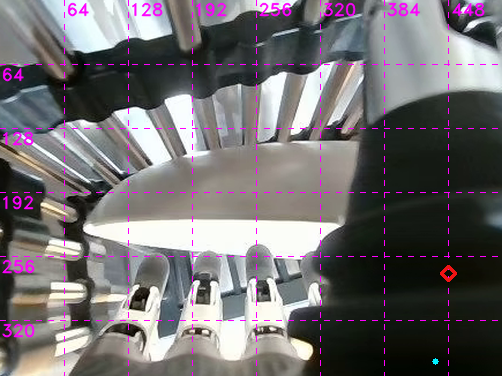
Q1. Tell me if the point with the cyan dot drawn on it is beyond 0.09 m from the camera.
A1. No.

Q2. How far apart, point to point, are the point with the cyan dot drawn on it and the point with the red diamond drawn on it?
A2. About 0.011 m.

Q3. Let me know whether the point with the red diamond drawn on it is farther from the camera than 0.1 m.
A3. No.

